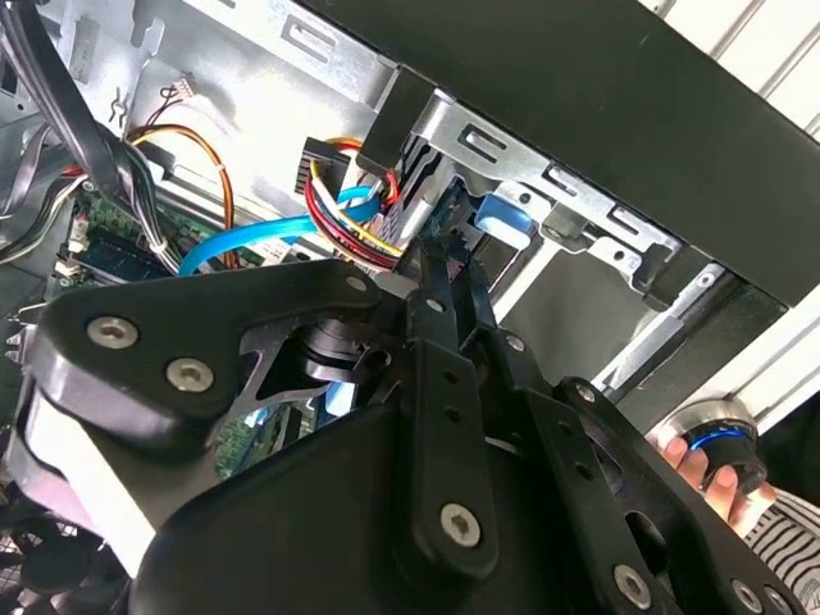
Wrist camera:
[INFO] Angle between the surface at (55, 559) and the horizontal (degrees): 83 degrees
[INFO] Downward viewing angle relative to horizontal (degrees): 59 degrees
